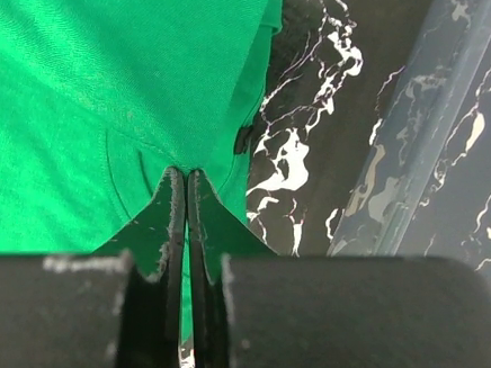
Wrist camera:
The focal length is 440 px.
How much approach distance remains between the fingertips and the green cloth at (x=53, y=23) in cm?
8.6cm.
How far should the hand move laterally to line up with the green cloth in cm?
6.2cm left.
